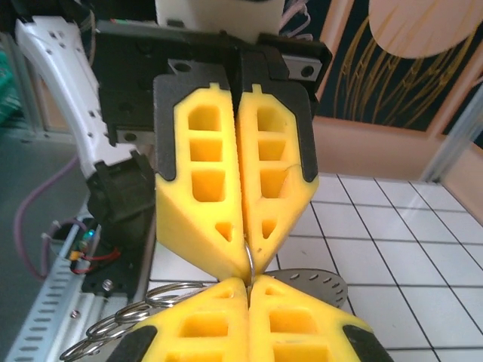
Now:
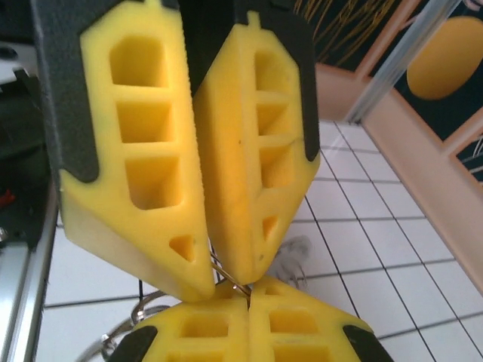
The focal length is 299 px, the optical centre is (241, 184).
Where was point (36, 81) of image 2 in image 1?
[144, 157]
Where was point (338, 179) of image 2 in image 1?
[419, 241]
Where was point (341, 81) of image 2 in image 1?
[412, 140]
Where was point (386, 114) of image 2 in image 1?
[469, 170]
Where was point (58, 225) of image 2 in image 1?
[151, 278]
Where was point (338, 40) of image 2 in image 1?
[404, 103]
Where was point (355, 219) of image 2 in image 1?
[445, 284]
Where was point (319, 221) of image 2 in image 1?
[401, 285]
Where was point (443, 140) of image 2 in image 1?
out of view
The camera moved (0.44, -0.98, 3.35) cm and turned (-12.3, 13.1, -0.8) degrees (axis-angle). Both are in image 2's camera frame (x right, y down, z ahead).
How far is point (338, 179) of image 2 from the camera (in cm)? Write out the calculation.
Match in image 1: (419, 241)
Lens distortion: small
With the camera's turn undone = (419, 241) rotated by (12.3, -13.1, 0.8) degrees = (334, 175)
Parallax in x = 334 - 338 = -4 px, too small to triangulate
Depth ≈ 63.1 cm
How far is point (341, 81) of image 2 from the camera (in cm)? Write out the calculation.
Match in image 1: (412, 140)
Lens distortion: small
With the camera's turn undone = (412, 140) rotated by (12.3, -13.1, 0.8) degrees = (338, 81)
Parallax in x = 338 - 341 = -3 px, too small to triangulate
Depth ≈ 78.3 cm
